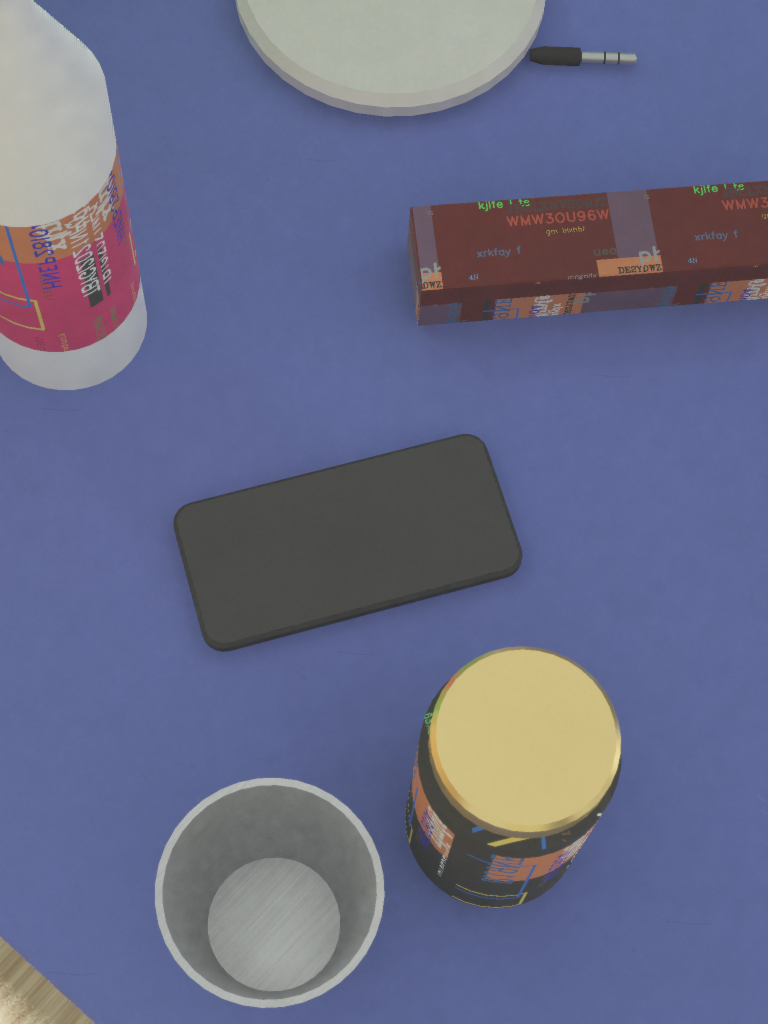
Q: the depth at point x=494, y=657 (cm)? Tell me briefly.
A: It's roughly 68.6 cm from the lens.
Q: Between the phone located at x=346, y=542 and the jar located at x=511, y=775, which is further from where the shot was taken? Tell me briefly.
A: The phone is deeper.
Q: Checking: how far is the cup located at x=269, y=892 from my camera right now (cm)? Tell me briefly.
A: Depth: 78.9 cm.
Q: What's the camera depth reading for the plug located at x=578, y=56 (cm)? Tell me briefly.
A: Somewhere near 95.7 cm.
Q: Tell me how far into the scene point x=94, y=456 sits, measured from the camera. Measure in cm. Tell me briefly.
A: Its depth is about 86.9 cm.
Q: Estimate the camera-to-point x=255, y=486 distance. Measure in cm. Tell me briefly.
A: 85.9 cm, roughly.
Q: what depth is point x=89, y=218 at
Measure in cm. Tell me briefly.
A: About 75.9 cm from the camera.
